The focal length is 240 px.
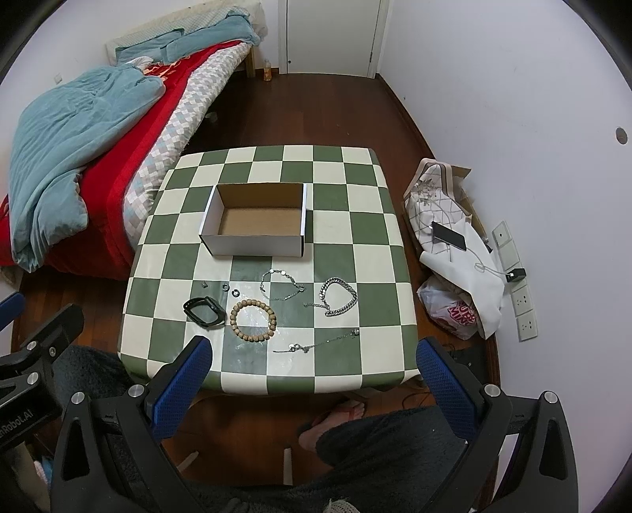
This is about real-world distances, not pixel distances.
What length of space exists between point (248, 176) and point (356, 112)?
1.362 metres

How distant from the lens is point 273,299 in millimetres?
404

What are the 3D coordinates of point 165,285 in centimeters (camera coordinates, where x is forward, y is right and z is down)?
(40.3, -28.5, 3.3)

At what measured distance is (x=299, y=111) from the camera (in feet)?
4.647

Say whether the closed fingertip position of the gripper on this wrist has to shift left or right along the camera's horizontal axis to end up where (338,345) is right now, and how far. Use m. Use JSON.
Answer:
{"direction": "right", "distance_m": 0.038}

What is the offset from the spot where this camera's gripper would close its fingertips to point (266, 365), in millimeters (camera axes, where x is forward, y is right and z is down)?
(229, -76, 117)

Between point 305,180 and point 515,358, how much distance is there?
0.913m

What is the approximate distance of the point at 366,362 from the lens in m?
0.368

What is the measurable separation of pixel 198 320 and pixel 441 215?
2.846 ft

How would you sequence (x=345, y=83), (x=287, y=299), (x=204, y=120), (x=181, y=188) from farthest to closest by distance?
(x=345, y=83)
(x=204, y=120)
(x=181, y=188)
(x=287, y=299)

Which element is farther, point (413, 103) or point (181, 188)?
point (413, 103)

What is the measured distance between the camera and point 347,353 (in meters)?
0.373

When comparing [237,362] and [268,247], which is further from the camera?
[268,247]

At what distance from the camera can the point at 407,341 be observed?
38.4cm

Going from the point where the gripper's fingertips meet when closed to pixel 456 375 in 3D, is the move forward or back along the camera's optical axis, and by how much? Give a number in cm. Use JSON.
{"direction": "back", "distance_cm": 5.6}

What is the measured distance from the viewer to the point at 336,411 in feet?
2.165

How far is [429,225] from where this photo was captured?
0.788 m

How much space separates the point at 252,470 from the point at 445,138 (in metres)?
1.691

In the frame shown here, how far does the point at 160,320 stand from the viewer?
0.374 m

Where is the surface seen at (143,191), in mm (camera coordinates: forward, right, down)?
(501, -447, -200)

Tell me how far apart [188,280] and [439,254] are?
0.743 meters

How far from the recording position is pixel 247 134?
50.39 inches

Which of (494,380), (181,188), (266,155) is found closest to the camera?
(181,188)

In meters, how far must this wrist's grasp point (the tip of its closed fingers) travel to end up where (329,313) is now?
0.274

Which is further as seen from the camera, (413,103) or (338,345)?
(413,103)

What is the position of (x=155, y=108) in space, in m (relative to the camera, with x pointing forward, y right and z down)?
(0.629, -0.608, -0.609)

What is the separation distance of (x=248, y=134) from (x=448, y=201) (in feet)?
3.835
